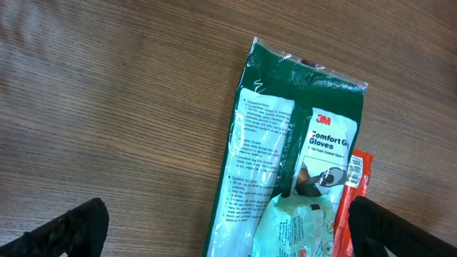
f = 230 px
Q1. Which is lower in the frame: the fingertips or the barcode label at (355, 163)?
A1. The fingertips

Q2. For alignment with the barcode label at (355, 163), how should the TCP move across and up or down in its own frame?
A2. Right: 13.0 centimeters, down: 6.4 centimeters

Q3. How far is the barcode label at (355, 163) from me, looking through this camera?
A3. 23.8 centimeters

